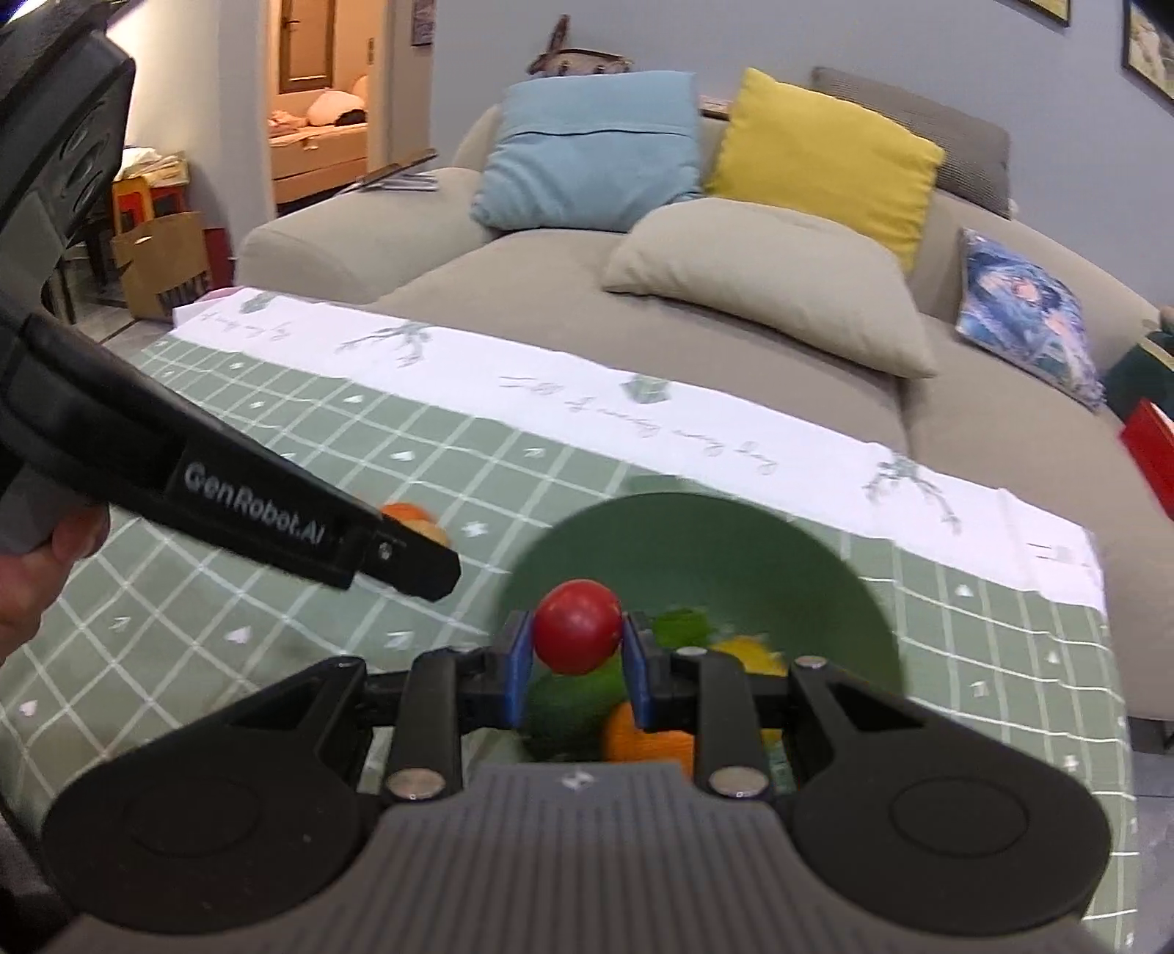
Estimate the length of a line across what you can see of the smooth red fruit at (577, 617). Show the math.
True span ≈ 2.5 cm
Endpoints: (577, 580), (577, 674)
Span in pixels = 674 − 580 = 94 px
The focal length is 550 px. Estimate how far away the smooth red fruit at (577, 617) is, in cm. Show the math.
Distance = focal length × true span ÷ span in pixels = 550 × 2.5 ÷ 94 = 14.6 cm
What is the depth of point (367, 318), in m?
0.62
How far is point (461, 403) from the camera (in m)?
0.49
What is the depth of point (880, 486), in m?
0.45
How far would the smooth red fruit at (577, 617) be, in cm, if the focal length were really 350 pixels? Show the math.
Distance = focal length × true span ÷ span in pixels = 350 × 2.5 ÷ 94 = 9.3 cm
